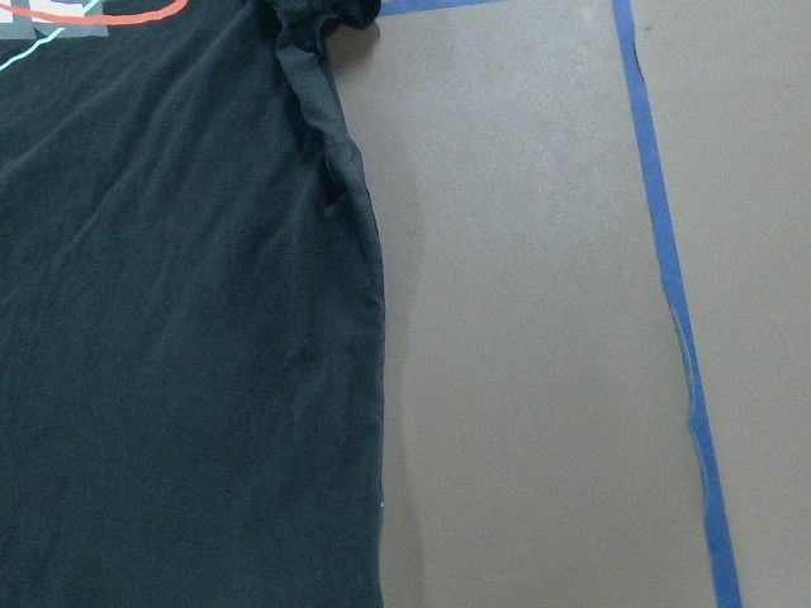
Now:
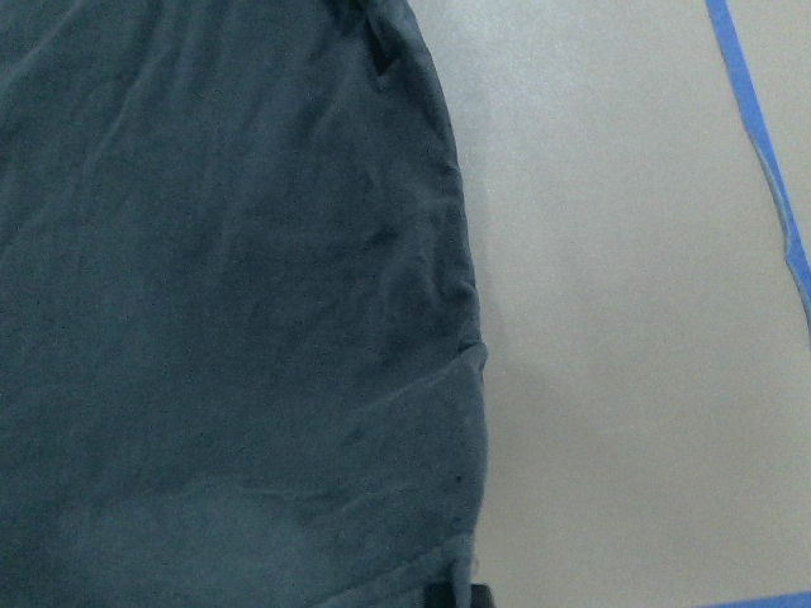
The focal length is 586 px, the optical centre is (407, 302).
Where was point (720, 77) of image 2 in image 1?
[646, 241]
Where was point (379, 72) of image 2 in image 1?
[328, 202]
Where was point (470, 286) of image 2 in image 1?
[377, 418]
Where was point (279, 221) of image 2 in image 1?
[214, 330]
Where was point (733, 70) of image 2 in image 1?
[659, 235]
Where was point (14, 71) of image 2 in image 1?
[14, 164]
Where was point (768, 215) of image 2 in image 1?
[675, 383]
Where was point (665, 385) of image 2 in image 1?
[551, 541]
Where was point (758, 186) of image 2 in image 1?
[669, 353]
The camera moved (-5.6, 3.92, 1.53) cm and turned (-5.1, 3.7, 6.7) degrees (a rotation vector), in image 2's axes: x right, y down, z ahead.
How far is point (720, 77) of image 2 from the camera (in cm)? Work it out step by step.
In image 1: (646, 241)
Lens distortion: small
With the camera's turn undone = (646, 241) rotated by (5.1, -3.7, -6.7) degrees = (595, 165)
Shift in x = 595 − 720 = -125 px
Pixels from centre = 595 − 407 = 188 px
Depth = (focal length × move right − pixels from centre × move ahead) ÷ shift = (586 × (-5.6) − 188 × 1.53) ÷ (-125) = (-3281.6 − 287.64) ÷ (-125) = -3569.24 ÷ (-125) = 28.6 cm
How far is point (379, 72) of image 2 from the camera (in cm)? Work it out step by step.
In image 1: (328, 202)
Lens distortion: small
With the camera's turn undone = (328, 202) rotated by (5.1, -3.7, -6.7) degrees = (273, 159)
Shift in x = 273 − 379 = -106 px
Pixels from centre = 273 − 407 = -134 px
Depth = (focal length × move right − pixels from centre × move ahead) ÷ shift = (586 × (-5.6) − (-134) × 1.53) ÷ (-106) = (-3281.6 − (-205.02)) ÷ (-106) = -3076.58 ÷ (-106) = 29.0 cm
